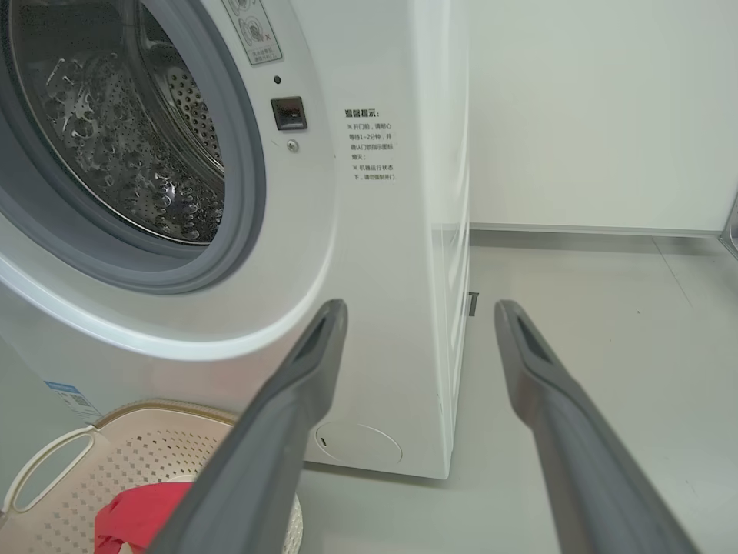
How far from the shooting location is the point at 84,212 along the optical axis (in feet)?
1.423

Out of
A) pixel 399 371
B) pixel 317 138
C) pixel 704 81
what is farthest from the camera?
pixel 704 81

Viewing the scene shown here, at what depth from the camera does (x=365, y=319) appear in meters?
0.318

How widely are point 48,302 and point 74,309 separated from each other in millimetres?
27

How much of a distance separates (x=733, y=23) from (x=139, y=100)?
38.08 inches

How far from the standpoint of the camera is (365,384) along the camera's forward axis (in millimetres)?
370

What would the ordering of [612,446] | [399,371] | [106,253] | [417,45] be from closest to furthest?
[612,446]
[417,45]
[399,371]
[106,253]

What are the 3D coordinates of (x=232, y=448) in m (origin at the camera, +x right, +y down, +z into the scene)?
(-0.022, 0.028, 0.063)

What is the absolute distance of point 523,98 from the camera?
70.8 cm

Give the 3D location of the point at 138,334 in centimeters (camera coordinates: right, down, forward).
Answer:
(-25.7, 6.4, 44.4)

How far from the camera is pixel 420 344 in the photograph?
320mm

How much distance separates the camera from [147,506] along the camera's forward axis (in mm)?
358

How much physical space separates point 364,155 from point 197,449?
17.30 inches

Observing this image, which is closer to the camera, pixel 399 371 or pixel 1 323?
pixel 399 371

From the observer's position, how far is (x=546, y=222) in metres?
0.839

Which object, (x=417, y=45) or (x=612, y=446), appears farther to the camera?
(x=417, y=45)

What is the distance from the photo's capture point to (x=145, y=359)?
17.26 inches

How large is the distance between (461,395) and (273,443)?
0.562 metres

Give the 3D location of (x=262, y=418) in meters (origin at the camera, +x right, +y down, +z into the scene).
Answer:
(-0.019, 0.025, 0.069)

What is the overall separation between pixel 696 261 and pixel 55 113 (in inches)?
44.49

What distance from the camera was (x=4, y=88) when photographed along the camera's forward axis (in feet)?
1.205

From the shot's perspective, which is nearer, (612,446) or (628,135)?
(612,446)

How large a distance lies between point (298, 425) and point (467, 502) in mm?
466
